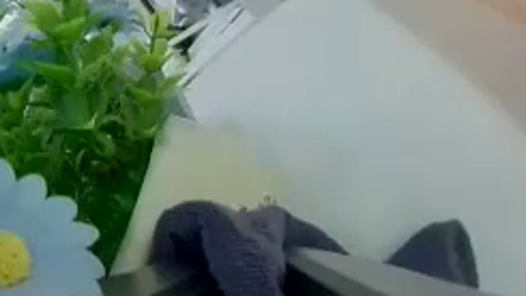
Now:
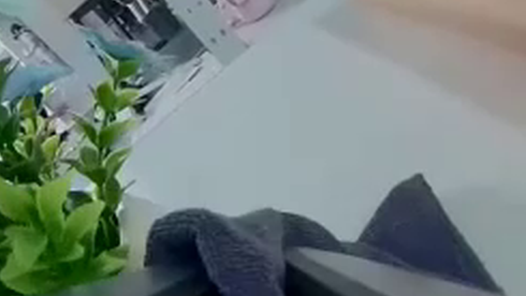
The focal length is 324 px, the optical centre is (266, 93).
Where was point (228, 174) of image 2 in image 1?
[247, 160]
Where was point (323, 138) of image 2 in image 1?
[347, 136]
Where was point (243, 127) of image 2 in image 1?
[267, 106]
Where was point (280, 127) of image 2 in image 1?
[303, 113]
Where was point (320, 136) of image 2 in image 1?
[345, 133]
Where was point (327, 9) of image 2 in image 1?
out of view
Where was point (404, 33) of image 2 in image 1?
[453, 10]
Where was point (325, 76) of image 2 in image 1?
[357, 55]
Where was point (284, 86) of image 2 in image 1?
[312, 61]
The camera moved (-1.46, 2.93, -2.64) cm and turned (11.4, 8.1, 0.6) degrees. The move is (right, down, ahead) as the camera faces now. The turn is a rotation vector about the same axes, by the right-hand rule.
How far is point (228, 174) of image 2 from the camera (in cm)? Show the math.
Match in image 1: (247, 160)
Lens distortion: small
Without the rotation = (247, 160) rotated by (-11.4, -8.1, -0.6) degrees = (199, 234)
Disparity in y = 234 - 174 = 60 px
Pixels from centre = 234 - 93 = 141 px
Depth = (focal length * move down - pixels from centre * move ahead) / disparity = (324 * 2.93 - 141 * (-2.64)) / 60 = (949.32 - (-372.24)) / 60 = 1321.56 / 60 = 22.0 cm
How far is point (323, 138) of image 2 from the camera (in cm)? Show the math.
Match in image 1: (347, 136)
Lens distortion: small
Without the rotation = (347, 136) rotated by (-11.4, -8.1, -0.6) degrees = (303, 202)
Disparity in y = 202 - 138 = 64 px
Pixels from centre = 202 - 93 = 109 px
Depth = (focal length * move down - pixels from centre * move ahead) / disparity = (324 * 2.93 - 109 * (-2.64)) / 64 = (949.32 - (-287.76)) / 64 = 1237.08 / 64 = 19.3 cm
